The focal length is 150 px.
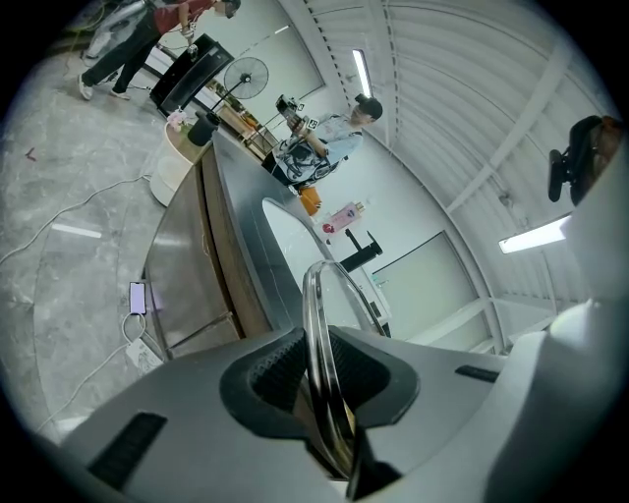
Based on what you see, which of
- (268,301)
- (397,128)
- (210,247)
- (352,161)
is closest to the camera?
(268,301)

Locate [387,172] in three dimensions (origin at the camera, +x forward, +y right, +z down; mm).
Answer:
(2816, 1603, -1779)

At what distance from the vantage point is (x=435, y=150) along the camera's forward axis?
1757mm

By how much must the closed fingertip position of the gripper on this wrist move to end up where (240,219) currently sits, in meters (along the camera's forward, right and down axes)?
(0.085, -0.113, -0.102)

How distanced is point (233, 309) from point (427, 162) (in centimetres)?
349.4

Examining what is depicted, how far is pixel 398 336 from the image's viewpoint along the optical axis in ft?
8.307

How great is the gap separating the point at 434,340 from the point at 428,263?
157.8cm

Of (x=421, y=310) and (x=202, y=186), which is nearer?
(x=202, y=186)

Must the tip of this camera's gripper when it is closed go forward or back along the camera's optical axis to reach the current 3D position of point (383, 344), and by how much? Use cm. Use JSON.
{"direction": "back", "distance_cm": 3.9}

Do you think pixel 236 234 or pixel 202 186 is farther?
pixel 202 186

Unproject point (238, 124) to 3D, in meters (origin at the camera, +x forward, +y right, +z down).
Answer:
(2.429, -1.665, -2.847)

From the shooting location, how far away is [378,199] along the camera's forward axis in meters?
2.854

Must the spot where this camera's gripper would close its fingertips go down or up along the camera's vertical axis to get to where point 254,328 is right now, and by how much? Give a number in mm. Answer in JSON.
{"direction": "down", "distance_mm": 39}

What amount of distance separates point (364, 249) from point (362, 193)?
9.526 feet

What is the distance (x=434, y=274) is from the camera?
2401 millimetres

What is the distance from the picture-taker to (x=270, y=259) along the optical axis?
213 mm

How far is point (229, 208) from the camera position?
19.2 centimetres

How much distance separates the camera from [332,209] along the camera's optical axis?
3182 millimetres

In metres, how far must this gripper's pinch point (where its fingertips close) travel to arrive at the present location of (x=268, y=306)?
0.078

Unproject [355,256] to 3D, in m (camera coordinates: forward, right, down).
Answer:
(0.528, 0.149, 0.012)

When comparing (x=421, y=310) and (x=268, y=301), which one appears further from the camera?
(x=421, y=310)

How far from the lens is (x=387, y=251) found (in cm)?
273.6

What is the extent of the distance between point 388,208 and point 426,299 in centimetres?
194.9

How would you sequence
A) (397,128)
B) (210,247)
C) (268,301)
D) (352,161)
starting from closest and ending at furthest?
(268,301), (210,247), (397,128), (352,161)

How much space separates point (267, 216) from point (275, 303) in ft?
0.604

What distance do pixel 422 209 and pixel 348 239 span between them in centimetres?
163.9

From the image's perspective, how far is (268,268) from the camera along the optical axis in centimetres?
19.9
